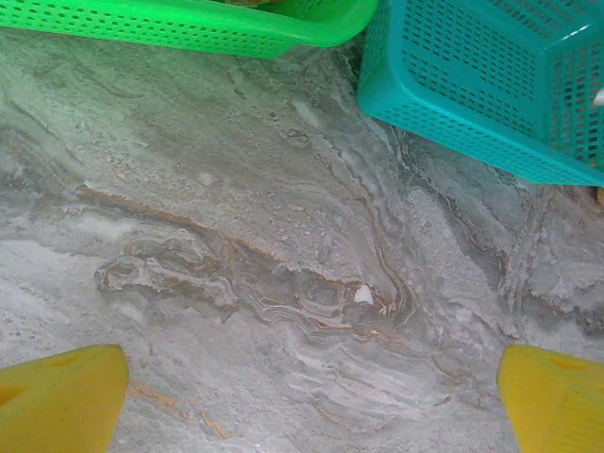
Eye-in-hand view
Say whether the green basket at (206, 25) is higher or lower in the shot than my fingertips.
higher

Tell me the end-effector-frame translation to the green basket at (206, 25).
left 6.3 cm; up 8.5 cm; forward 18.0 cm

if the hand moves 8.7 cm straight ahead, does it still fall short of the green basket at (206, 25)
yes

